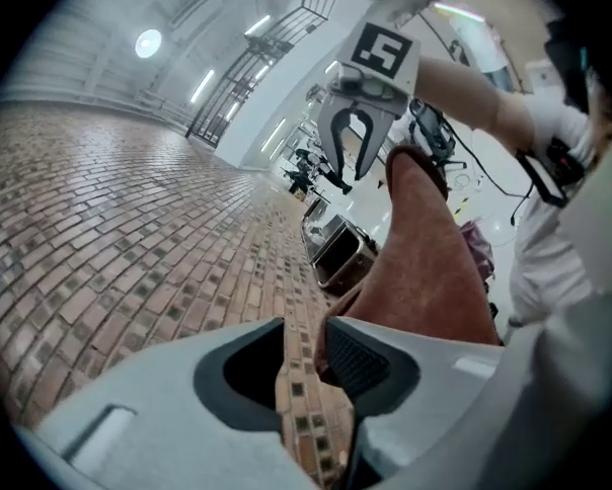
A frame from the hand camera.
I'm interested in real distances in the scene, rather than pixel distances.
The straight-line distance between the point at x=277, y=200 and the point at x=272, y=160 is 3.22 m.
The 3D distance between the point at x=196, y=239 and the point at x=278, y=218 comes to 1.22 m.
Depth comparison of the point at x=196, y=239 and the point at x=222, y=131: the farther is the point at x=222, y=131.
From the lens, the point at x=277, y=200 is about 2.57 m away.
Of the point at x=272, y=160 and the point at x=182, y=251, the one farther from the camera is the point at x=272, y=160.
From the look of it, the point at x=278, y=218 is 1.81 m from the camera.
